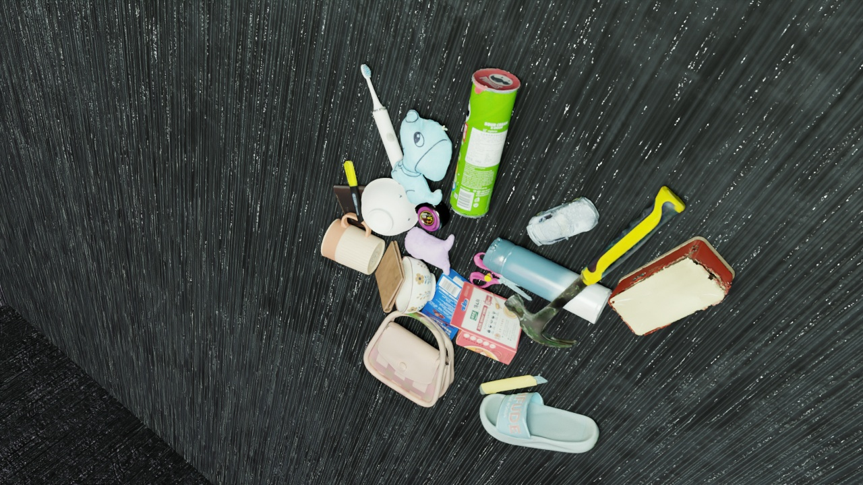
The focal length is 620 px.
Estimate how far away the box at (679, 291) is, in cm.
92.4
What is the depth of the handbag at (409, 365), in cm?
132.2
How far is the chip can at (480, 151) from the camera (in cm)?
97.9
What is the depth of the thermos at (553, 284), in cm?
105.2
